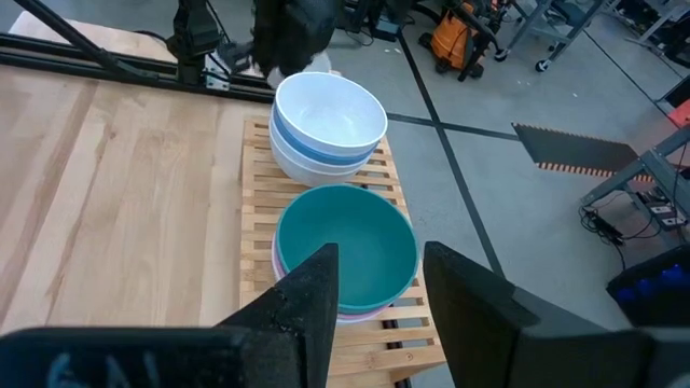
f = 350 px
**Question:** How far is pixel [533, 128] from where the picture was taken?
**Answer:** 292.3 cm from the camera.

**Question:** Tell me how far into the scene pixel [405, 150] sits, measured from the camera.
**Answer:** Its depth is about 226.3 cm.

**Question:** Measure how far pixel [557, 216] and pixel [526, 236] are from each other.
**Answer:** Around 40.3 cm, point to point.

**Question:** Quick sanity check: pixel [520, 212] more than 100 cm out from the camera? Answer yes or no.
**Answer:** yes

